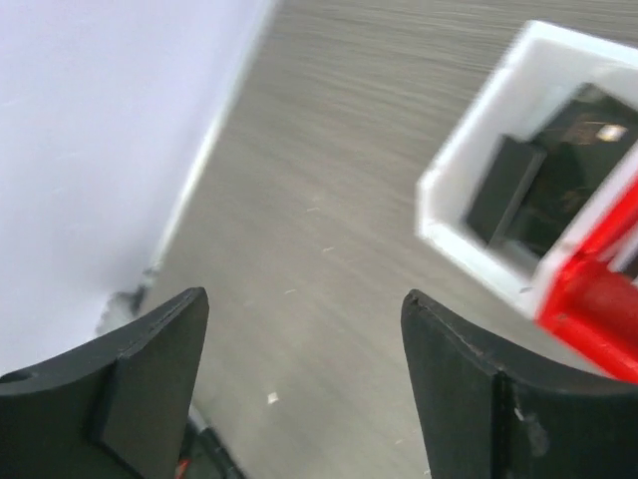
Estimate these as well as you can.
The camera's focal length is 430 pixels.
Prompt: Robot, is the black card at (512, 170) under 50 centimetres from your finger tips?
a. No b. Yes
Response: b.

